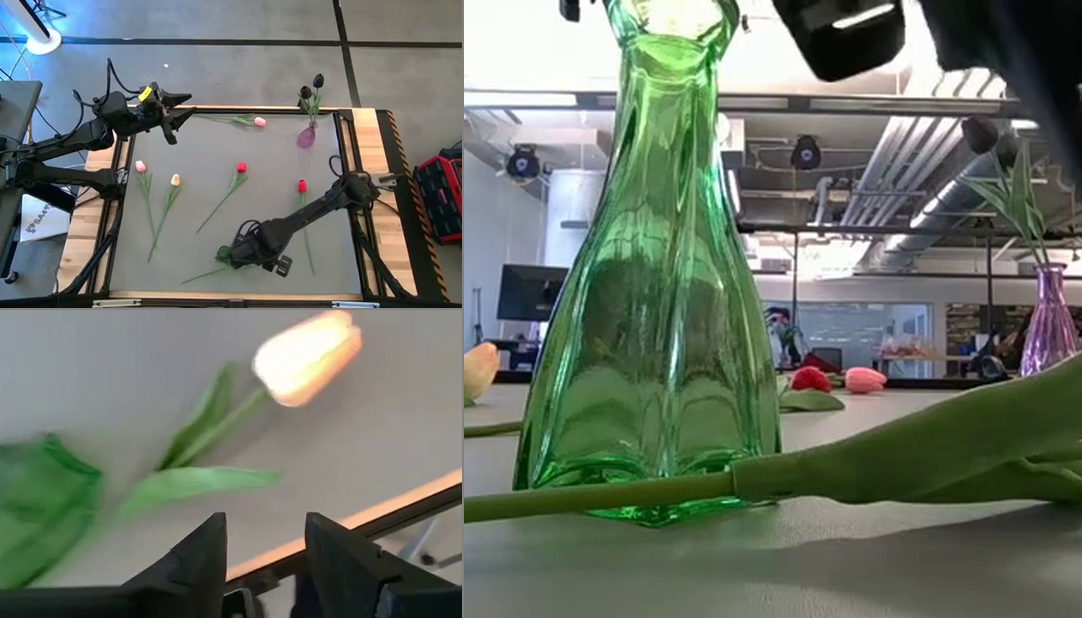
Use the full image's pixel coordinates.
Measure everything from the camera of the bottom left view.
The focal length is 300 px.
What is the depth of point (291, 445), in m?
0.182
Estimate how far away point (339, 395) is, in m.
0.167
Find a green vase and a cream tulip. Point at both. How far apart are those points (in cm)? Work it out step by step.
Green vase: pixel (12, 515), depth ≈ 16.0 cm
Cream tulip: pixel (307, 356), depth ≈ 13.2 cm
Offset in the image plane ≈ 17.0 cm
Depth offset = 16.0 − 13.2 = 2.8 cm
Distance = √(offset in the image plane² + depth offset²) = √(17.0² + 2.8²) = 17.2 cm
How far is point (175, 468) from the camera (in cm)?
16.0
